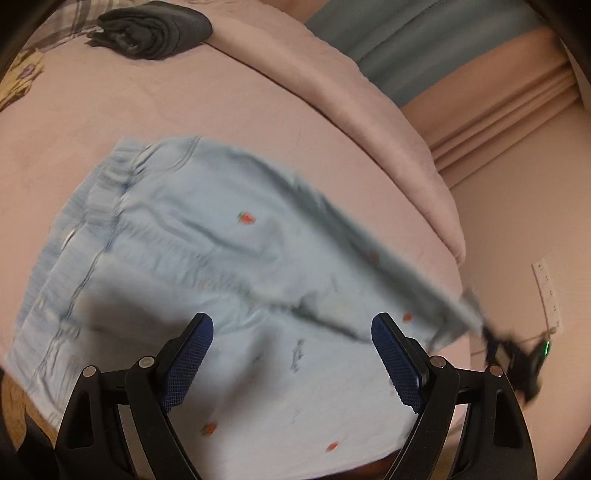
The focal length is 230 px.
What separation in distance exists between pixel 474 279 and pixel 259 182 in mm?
1252

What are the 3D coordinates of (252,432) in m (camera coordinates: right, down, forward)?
(-0.036, 0.151, 0.146)

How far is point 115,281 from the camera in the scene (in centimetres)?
12.5

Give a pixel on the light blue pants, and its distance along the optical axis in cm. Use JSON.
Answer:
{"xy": [229, 280], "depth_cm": 18.5}

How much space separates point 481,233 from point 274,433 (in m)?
1.421

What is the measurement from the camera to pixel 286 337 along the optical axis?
205 millimetres

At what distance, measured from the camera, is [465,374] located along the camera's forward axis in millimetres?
60

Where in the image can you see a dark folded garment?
[155,27]

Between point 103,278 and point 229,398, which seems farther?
point 229,398

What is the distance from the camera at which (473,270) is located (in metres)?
0.974

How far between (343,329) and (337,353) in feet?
0.094

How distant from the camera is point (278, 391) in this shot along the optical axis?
17.8cm

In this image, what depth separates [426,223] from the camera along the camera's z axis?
69.7 centimetres

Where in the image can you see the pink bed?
(110,122)

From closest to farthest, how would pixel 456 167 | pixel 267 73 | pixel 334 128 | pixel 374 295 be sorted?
pixel 374 295 → pixel 267 73 → pixel 334 128 → pixel 456 167

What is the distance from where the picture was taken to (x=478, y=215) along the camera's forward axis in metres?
1.058

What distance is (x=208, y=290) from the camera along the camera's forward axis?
17.2cm

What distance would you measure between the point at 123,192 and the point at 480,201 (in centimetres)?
163.7

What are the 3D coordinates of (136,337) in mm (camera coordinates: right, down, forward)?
(-112, 60, 125)

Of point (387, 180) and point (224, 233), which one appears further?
point (387, 180)
